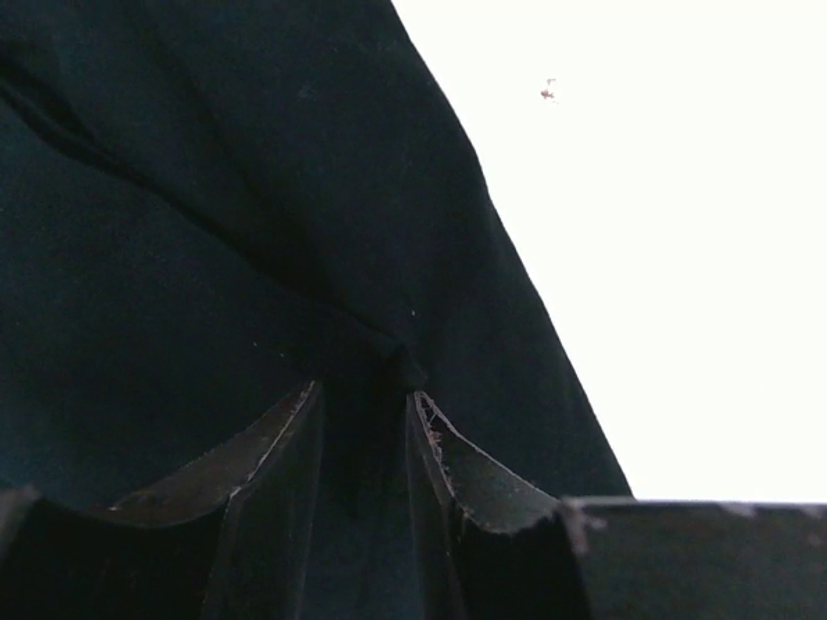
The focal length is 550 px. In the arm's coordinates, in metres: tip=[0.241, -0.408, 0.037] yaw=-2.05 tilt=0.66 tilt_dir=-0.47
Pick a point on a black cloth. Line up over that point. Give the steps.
Black cloth: pixel (211, 204)
Going straight down, the gripper lands at: (361, 401)
Offset right in the image ≈ -0.037 m
Offset up in the image ≈ 0.052 m
Image right, in the arm's axes = (cos(yaw), sin(yaw)) = (cos(-2.05), sin(-2.05)) = (-0.461, -0.887)
Image up, in the arm's axes = (-sin(yaw), cos(yaw)) = (0.887, -0.461)
Move = offset right * image right + offset up * image up = -0.037 * (-0.461, -0.887) + 0.052 * (0.887, -0.461) = (0.063, 0.009) m
New position = tip + move = (0.241, -0.408) + (0.063, 0.009) = (0.304, -0.399) m
Distance to move = sqrt(0.063^2 + 0.009^2) = 0.064 m
Lined up already (within 0.02 m)? 0.064 >= 0.02, so no
